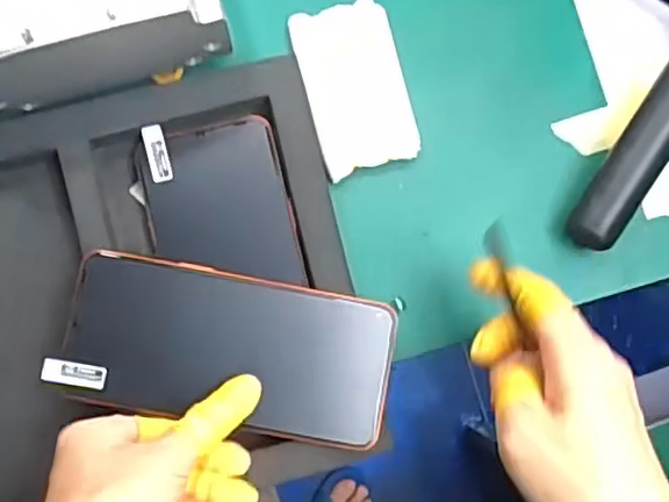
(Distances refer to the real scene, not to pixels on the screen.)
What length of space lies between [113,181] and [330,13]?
0.154 m

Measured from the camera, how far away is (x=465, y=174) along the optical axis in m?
0.414

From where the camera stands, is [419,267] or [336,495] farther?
[336,495]

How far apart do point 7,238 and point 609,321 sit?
34.63 inches

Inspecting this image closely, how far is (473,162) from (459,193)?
1.9 centimetres

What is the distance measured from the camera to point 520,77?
1.350 feet

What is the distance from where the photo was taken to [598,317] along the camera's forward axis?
3.441 ft

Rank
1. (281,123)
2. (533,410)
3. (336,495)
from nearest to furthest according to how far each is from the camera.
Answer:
(533,410) < (281,123) < (336,495)

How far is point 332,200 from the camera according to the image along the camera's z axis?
1.360 ft

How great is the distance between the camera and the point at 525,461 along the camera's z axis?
0.289 m

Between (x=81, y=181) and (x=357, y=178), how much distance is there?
149 millimetres

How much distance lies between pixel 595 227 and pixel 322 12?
194 millimetres

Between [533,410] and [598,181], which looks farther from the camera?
[598,181]

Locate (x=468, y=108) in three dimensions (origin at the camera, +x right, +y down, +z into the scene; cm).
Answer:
(7.6, -8.0, 41.2)

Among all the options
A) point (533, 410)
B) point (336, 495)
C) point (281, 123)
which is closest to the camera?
point (533, 410)

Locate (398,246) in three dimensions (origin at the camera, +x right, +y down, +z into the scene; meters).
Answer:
(0.037, -0.002, 0.420)

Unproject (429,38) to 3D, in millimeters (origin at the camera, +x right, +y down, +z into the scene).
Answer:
(54, -120, 414)

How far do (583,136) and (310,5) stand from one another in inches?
6.88

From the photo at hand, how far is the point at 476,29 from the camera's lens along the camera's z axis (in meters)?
0.411

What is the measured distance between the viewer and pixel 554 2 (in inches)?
16.22

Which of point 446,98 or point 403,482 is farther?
point 403,482

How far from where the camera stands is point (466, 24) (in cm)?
41.2

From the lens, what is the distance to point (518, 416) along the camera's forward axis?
11.75 inches
